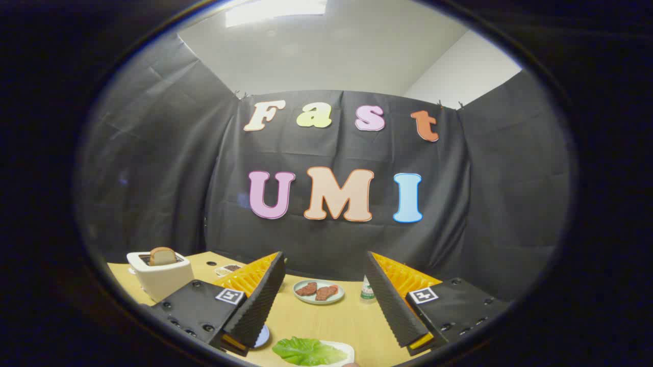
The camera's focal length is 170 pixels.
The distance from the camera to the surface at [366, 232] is eighty-five centimetres.
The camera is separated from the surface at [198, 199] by eighty-four centimetres.
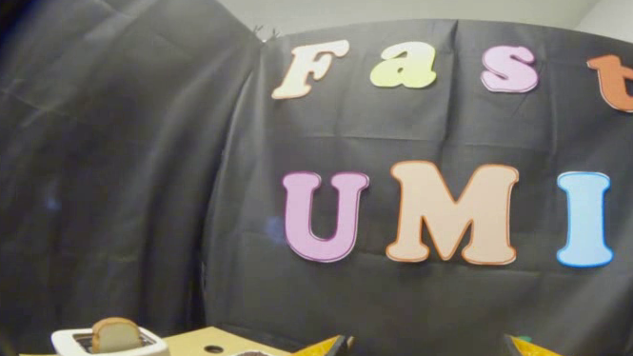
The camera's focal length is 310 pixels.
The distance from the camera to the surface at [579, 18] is one hundred fifty-three centimetres.
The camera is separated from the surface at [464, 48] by one hundred one centimetres.
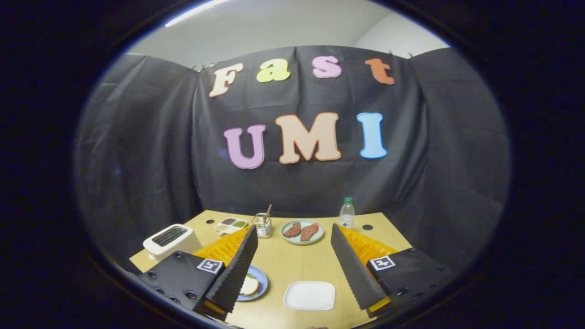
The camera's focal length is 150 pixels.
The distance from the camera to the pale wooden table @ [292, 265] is forty-four centimetres.
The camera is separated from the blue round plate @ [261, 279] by thirty-four centimetres.
